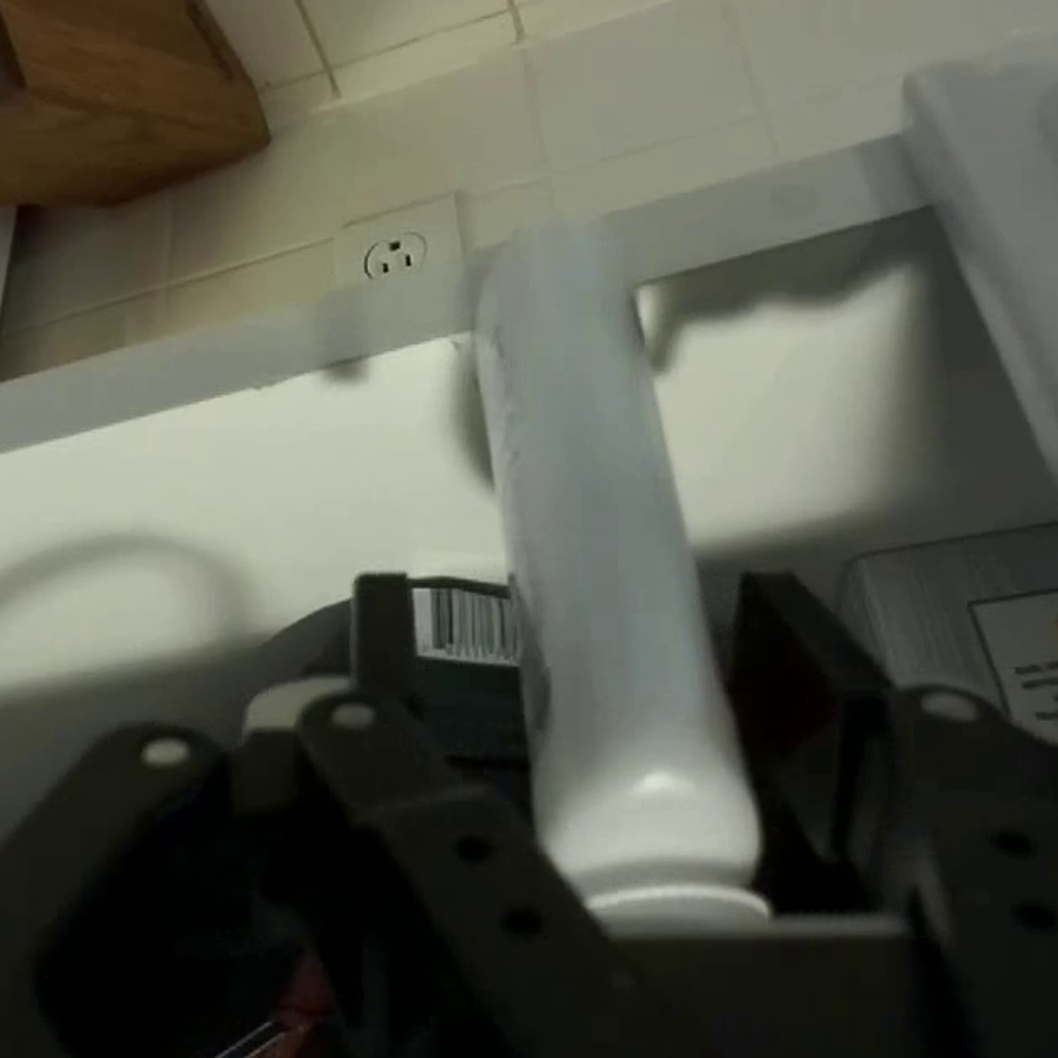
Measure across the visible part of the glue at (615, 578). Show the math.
True size: about 2.4 cm
Edge pixels: (514, 593), (695, 567)
Size in the image = sqrt((695 - 514)^2 + (593 - 567)^2) = 183 px
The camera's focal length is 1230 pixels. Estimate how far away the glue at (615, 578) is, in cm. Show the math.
Depth = focal length * true size / size in the image = 1230 * 2.4 / 183 = 16.1 cm
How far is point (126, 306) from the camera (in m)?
0.705
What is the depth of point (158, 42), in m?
0.605
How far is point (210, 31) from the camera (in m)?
0.684
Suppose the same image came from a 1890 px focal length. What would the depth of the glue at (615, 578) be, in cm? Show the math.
Depth = focal length * true size / size in the image = 1890 * 2.4 / 183 = 24.8 cm
